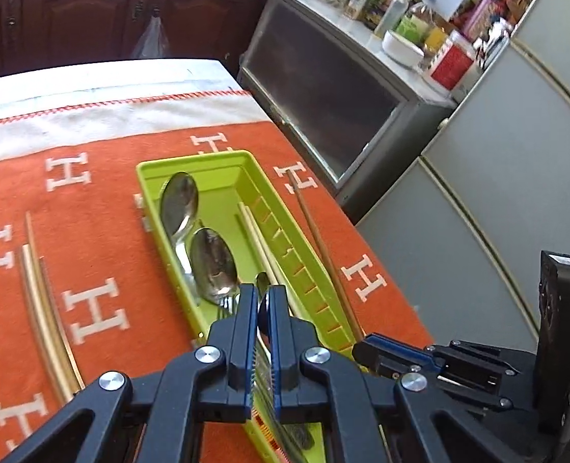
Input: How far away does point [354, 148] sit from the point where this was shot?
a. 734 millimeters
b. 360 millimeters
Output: a
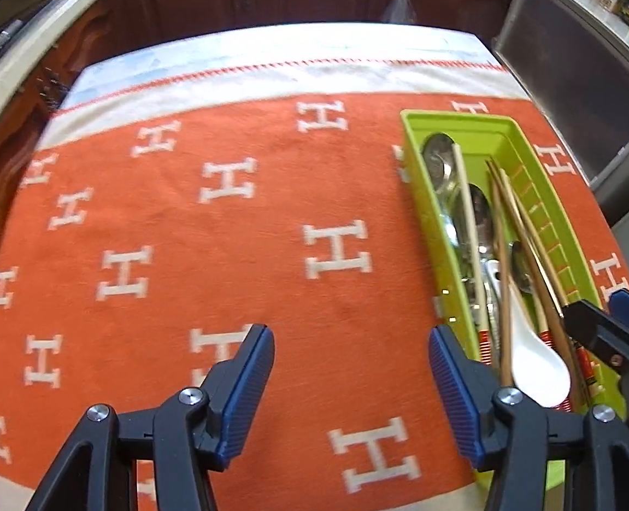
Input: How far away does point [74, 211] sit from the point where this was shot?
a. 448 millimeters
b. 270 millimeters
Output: b
